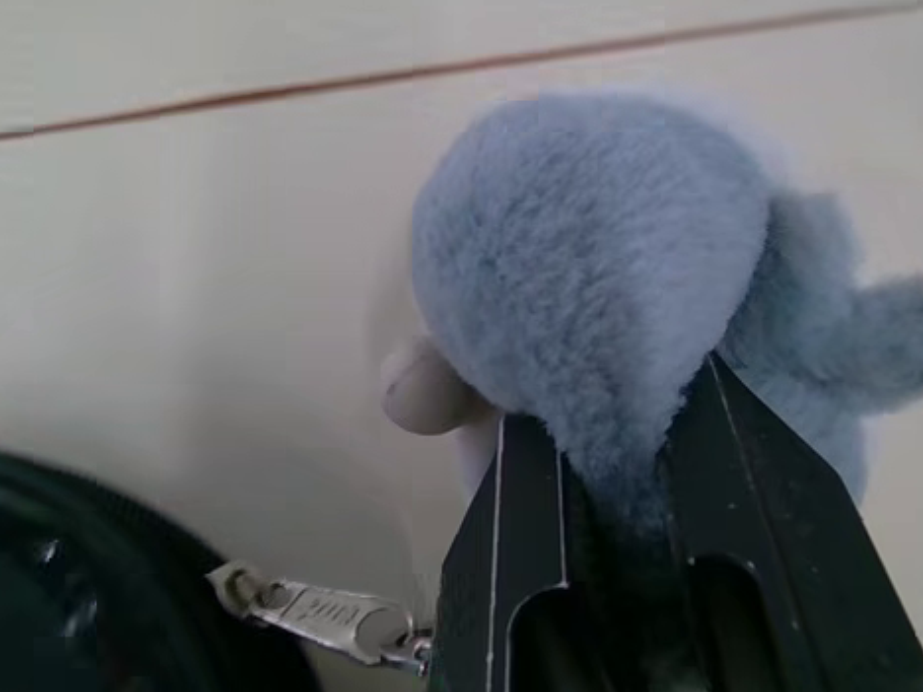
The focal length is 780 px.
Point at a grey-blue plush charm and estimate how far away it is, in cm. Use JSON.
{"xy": [600, 273], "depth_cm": 7.3}
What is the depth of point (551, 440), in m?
0.074
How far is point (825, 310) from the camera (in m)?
0.088
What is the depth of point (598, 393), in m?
0.072
